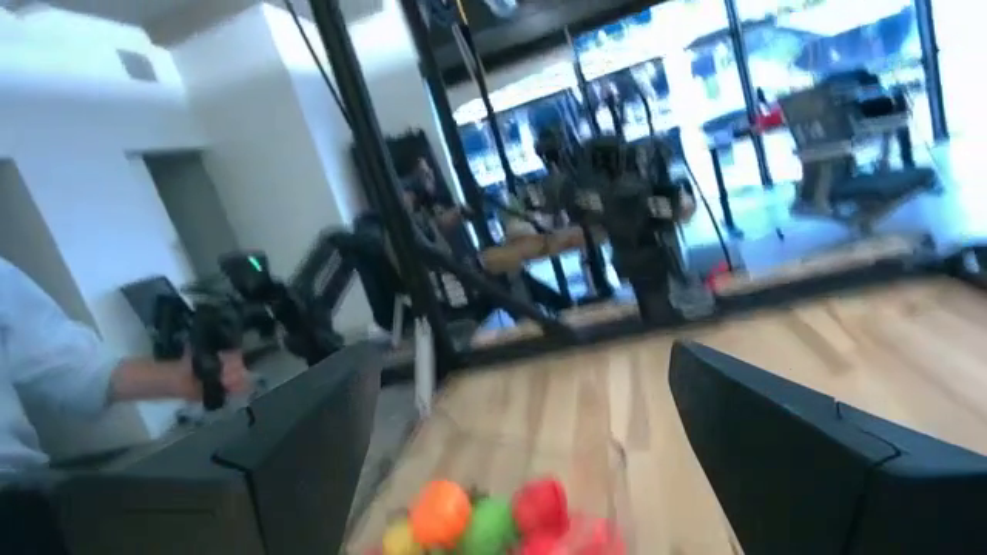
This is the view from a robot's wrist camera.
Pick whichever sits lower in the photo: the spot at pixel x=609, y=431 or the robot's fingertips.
the spot at pixel x=609, y=431
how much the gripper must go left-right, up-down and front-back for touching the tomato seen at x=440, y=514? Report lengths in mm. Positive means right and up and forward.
(-52, -272, 219)
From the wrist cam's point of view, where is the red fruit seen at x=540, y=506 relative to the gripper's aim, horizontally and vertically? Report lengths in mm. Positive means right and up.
(27, -245)
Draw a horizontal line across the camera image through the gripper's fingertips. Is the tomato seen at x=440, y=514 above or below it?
below
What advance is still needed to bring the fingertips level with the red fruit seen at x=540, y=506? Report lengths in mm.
201
